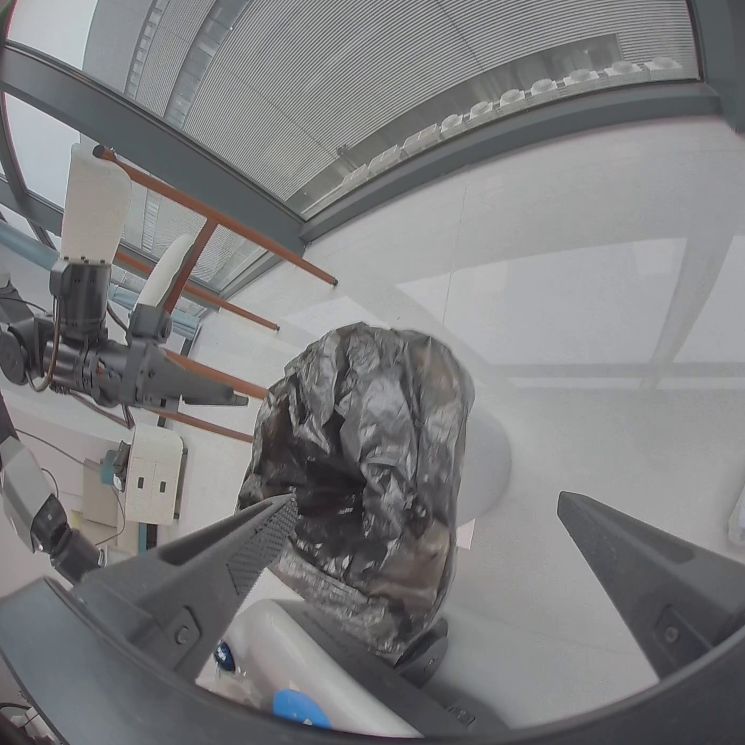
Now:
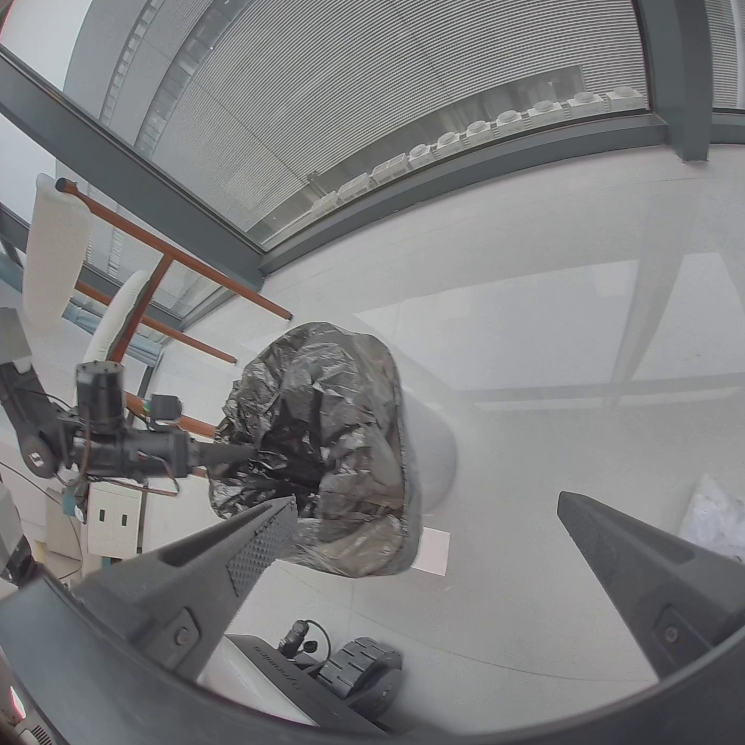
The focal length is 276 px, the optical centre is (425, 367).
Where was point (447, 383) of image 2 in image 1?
[487, 356]
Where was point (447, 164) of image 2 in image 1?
[480, 132]
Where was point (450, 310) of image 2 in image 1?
[490, 283]
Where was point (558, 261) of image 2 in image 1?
[602, 236]
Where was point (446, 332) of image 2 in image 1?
[486, 305]
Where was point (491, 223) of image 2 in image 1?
[532, 195]
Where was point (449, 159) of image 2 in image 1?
[482, 127]
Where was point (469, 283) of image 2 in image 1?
[509, 256]
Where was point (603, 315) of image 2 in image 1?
[647, 293]
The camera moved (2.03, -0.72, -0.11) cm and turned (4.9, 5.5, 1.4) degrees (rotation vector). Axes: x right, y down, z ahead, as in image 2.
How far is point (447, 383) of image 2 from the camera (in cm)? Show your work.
Same point in image 1: (487, 356)
Lens distortion: small
Corrected for the turn = (487, 356) rotated by (-4.9, -5.5, -1.4) degrees = (460, 378)
Disparity in x = 460 - 447 = 13 px
Pixels from centre = 460 - 425 = 35 px
Depth = (focal length * move right - pixels from centre * move ahead) / disparity = (276 * 2.03 - 35 * (-0.11)) / 13 = (560.28 - (-3.85)) / 13 = 564.13 / 13 = 43.4 cm
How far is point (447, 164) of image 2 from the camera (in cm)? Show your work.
Same point in image 1: (480, 132)
Lens distortion: too large to triangulate
Estimated depth: about 60.9 cm
